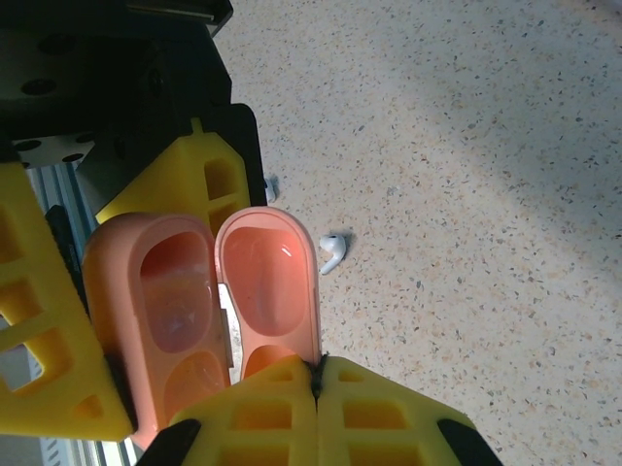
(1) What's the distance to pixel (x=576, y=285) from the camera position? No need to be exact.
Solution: 21 cm
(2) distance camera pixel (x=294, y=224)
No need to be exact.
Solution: 8 cm
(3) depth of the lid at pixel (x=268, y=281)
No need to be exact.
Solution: 9 cm
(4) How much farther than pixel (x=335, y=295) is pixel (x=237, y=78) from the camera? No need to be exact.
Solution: 12 cm
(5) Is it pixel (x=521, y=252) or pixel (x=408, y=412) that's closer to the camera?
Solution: pixel (x=408, y=412)
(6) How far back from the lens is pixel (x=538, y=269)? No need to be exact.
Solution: 23 cm
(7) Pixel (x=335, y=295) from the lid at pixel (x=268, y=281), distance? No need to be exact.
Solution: 20 cm
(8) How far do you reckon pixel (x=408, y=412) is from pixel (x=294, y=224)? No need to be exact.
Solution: 4 cm
